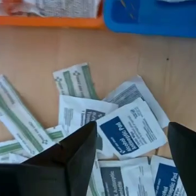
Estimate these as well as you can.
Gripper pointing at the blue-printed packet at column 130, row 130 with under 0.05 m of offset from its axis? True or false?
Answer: True.
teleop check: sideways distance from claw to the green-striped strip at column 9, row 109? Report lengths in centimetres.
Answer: 11.1 cm left.
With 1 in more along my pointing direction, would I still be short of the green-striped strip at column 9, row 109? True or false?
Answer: True.
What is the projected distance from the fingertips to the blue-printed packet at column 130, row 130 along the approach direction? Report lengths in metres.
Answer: About 0.036 m.
